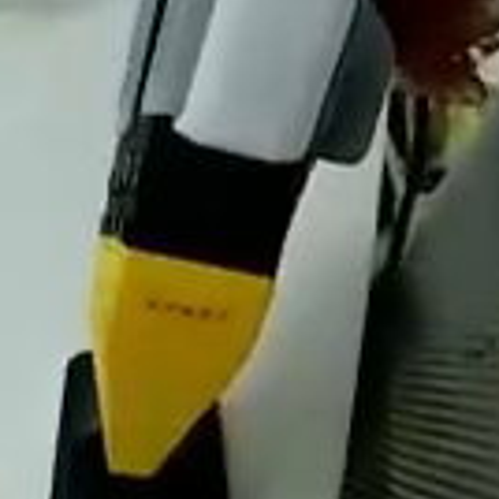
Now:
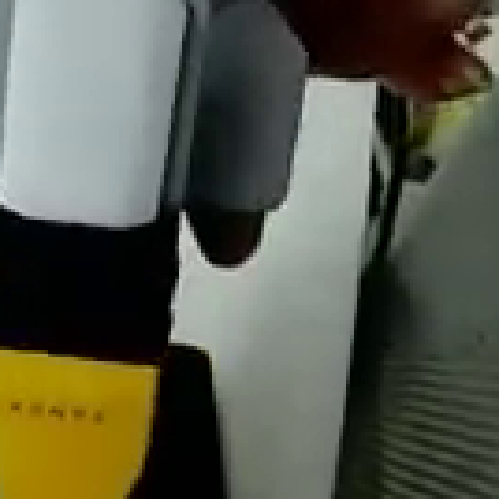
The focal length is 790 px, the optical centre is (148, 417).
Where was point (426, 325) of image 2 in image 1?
[432, 331]
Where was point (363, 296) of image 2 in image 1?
[372, 304]
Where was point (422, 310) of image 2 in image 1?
[429, 317]
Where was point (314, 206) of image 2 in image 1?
[332, 214]
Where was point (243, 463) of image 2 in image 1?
[250, 466]
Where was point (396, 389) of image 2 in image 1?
[403, 394]
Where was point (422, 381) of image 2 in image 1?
[429, 386]
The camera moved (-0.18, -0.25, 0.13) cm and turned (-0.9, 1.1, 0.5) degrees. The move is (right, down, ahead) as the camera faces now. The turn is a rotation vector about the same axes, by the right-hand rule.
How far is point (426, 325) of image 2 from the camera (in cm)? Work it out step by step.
Match in image 1: (432, 331)
Lens distortion: too large to triangulate
Depth ~ 20.6 cm
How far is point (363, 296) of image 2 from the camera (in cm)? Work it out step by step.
Match in image 1: (372, 304)
Lens distortion: too large to triangulate
Depth ~ 24.4 cm
